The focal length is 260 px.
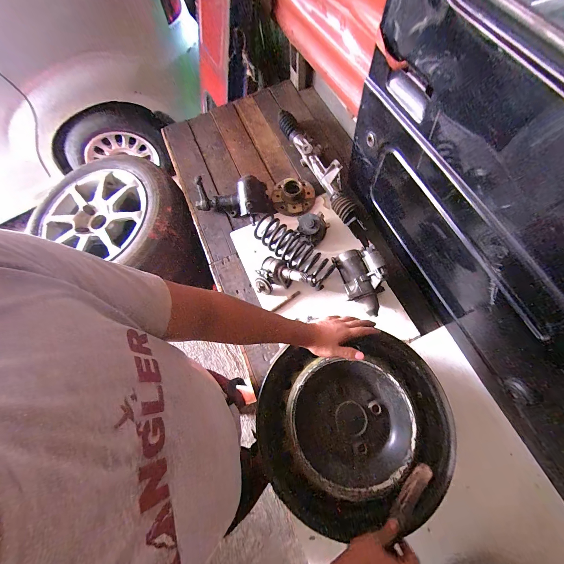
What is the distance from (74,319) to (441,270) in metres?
0.821

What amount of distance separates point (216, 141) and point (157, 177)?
0.891 ft

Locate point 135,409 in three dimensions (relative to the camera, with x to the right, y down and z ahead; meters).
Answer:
(-0.122, 0.106, 0.215)

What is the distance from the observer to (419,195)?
694 mm

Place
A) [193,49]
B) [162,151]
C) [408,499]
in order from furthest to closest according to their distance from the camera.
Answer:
[162,151] → [193,49] → [408,499]

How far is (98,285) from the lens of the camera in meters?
0.248

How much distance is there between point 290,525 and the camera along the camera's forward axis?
3.667ft

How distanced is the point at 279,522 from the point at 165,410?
4.184ft

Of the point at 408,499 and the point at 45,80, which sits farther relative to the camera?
the point at 45,80

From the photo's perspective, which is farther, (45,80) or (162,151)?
(162,151)

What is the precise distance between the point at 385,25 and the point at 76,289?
0.648 meters

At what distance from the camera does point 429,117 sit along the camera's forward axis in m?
0.487

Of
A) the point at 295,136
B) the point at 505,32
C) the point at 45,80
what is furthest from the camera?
the point at 45,80

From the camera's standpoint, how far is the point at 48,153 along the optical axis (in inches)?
56.31

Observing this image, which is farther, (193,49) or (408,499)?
(193,49)

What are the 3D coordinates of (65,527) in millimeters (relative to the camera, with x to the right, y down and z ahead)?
(-123, 140, 146)

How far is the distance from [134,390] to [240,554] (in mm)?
1331

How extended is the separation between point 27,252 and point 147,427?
173 millimetres

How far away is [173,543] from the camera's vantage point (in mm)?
207

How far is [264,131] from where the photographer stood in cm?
96.1

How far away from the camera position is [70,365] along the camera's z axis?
18.7 centimetres

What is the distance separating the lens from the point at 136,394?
0.726ft

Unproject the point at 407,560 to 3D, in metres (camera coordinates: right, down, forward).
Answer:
(0.193, 0.427, 0.396)
